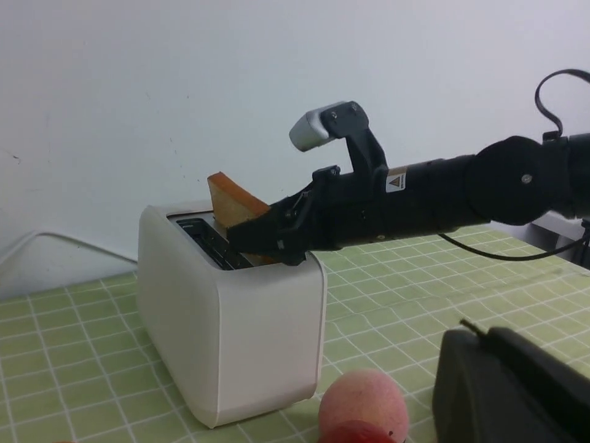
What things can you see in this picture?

Robot arm, white toaster, bread slice, round pink object, tiled surface, dark gripper part

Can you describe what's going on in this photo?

A black robot arm reaches its gripper to a slice of bread at the top of a white toaster on a greenish tiled surface, with a round pink object nearby.

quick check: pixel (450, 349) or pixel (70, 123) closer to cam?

pixel (450, 349)

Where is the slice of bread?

The slice of bread is sticking up out of the top of the white toaster, next to the robot's gripper.

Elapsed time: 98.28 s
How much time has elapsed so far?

The elapsed time is 98.28 s.

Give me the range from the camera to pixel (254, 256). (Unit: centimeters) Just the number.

50.6

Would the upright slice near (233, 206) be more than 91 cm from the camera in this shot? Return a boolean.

false

